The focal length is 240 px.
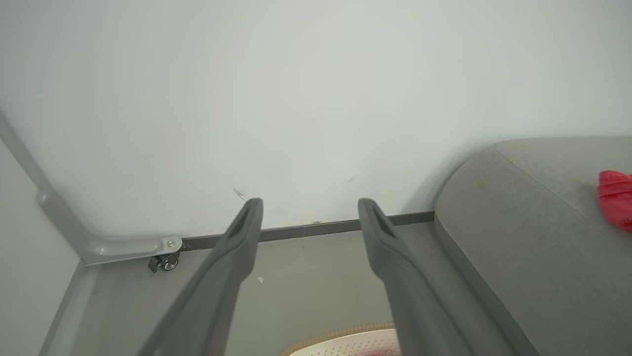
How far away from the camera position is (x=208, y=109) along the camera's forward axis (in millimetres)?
414

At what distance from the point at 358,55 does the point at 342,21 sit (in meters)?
0.060

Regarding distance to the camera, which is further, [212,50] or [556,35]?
[556,35]

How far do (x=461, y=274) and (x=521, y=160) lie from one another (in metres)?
0.331

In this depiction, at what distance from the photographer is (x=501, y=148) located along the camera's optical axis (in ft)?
1.630

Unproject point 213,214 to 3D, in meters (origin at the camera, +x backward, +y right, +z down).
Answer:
(-0.561, -0.245, 0.062)

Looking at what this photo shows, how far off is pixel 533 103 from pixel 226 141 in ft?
2.227

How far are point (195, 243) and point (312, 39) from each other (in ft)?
1.770

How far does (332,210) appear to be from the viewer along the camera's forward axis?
0.641 meters

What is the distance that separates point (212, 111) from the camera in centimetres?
41.8

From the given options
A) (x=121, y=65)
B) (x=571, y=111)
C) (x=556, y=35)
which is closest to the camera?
(x=121, y=65)

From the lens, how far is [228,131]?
447mm

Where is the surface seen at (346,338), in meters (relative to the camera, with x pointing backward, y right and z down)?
(-0.368, 0.048, 0.237)

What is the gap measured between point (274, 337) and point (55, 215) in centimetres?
49.4

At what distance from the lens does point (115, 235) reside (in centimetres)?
53.6

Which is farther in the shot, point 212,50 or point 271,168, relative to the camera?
point 271,168

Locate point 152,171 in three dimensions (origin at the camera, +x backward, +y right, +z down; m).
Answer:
(-0.464, -0.326, -0.034)

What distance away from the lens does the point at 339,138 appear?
503 mm

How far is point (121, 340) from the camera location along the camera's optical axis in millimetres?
447

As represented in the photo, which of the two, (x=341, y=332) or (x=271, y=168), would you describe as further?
(x=271, y=168)

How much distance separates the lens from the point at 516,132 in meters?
0.565

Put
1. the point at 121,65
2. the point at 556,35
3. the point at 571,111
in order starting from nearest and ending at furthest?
the point at 121,65
the point at 556,35
the point at 571,111

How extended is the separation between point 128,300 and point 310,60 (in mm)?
627
